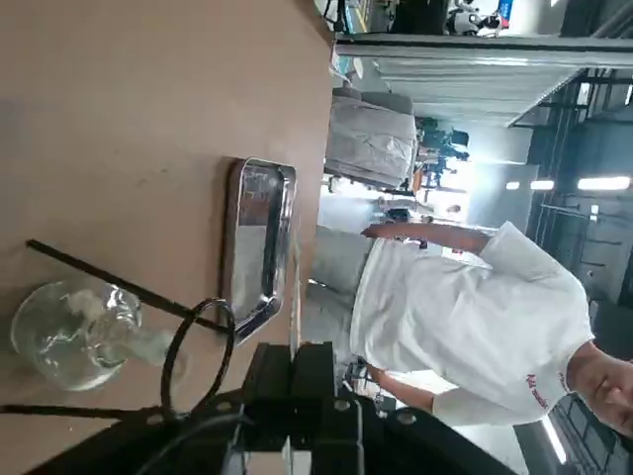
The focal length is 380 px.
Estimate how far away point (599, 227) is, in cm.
480.3
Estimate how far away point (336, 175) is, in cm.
183.1
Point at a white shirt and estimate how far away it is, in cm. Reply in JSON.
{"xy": [455, 317], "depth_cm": 95.2}
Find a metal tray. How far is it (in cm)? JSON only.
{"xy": [258, 247], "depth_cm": 61.5}
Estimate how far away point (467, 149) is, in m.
5.760
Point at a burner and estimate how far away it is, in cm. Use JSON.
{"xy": [66, 332], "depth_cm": 24.5}
